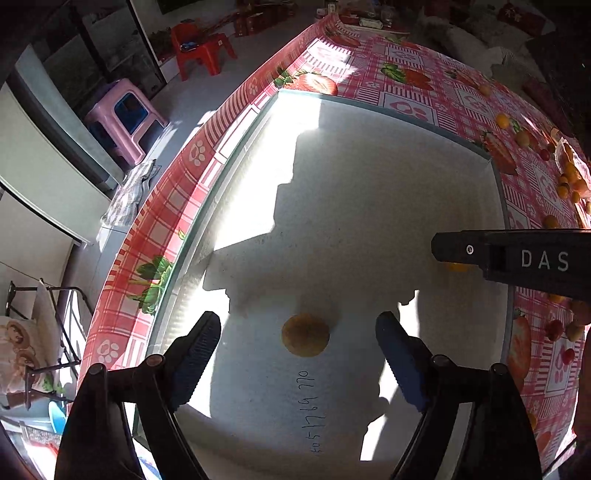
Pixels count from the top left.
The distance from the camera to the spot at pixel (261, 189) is 6.5 in.
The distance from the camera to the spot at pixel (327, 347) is 4.9 in.
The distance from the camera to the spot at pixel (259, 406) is 4.5 in.
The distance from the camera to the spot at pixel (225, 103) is 5.6 in.
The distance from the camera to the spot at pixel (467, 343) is 4.7 in.
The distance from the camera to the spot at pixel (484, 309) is 4.9 in.
